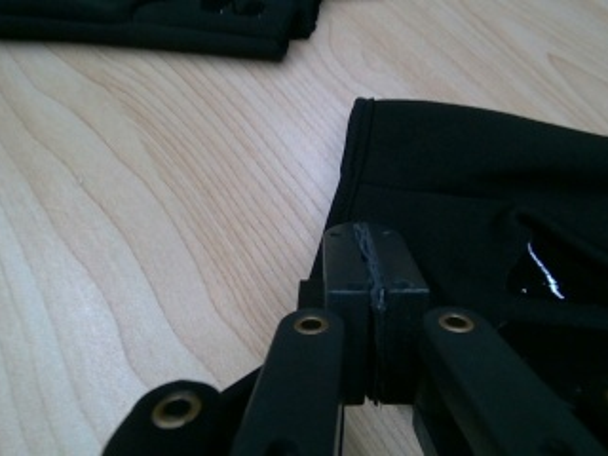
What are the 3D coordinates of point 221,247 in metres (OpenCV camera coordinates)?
(-0.026, 0.006, 0.134)

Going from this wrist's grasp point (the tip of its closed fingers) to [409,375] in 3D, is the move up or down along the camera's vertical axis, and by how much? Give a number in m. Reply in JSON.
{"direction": "down", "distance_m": 0.020}

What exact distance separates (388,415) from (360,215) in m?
0.054

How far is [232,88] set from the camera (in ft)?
0.552

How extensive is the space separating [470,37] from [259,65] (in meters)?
0.092

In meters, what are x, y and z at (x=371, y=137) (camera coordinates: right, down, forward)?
(0.022, -0.029, 0.133)

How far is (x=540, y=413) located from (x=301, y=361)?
0.032 m

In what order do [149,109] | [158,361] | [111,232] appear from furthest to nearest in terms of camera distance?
[149,109] → [111,232] → [158,361]

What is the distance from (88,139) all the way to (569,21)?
0.680ft

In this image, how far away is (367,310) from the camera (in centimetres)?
7.4

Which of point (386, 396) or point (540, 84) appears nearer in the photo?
point (386, 396)

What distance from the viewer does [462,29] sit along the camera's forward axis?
177 millimetres

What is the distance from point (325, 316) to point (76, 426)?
0.276 feet

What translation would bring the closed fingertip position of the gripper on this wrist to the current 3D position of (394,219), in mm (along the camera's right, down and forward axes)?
(11, -9, 4)

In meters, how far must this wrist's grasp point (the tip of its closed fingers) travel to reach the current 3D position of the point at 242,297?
0.038

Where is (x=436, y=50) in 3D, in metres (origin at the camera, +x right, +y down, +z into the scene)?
(0.056, -0.076, 0.172)

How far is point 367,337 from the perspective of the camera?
2.96 inches

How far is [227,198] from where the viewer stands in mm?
143

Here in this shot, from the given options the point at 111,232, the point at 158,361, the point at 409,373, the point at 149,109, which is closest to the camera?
the point at 409,373

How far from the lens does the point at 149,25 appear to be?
17.5 centimetres

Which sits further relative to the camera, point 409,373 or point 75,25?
point 75,25

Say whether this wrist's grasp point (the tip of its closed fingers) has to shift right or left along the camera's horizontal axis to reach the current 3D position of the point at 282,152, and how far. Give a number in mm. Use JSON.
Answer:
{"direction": "left", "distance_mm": 22}

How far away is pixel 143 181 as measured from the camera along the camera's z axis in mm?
149

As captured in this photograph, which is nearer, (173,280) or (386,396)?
(386,396)

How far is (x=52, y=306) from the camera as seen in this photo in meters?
0.128

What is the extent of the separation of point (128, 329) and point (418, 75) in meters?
0.141

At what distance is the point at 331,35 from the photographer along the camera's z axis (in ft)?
0.592
